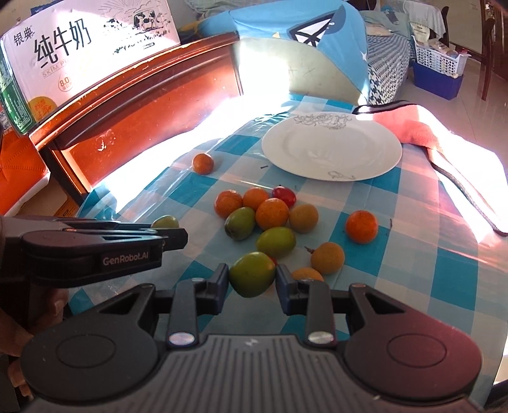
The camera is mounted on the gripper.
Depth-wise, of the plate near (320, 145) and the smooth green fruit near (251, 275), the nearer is the smooth green fruit.
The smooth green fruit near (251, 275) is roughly 2.9 centimeters across.
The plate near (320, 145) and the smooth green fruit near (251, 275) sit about 25.9 centimeters from each other.
